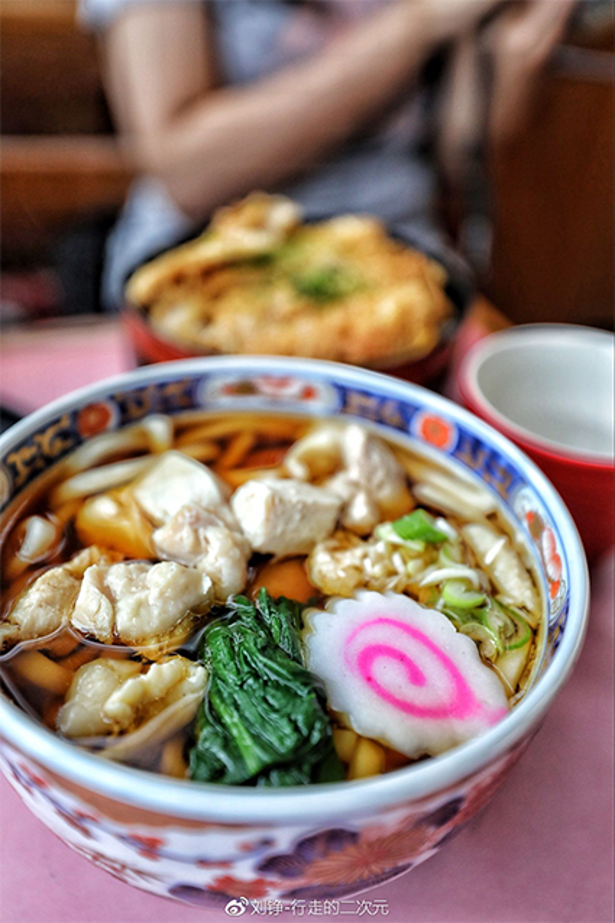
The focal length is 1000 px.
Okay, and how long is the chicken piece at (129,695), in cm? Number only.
4.0
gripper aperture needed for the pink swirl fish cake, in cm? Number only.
3.9
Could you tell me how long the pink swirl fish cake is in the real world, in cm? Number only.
5.8
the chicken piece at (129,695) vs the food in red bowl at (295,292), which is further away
food in red bowl
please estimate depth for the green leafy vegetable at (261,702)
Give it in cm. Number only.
25.1
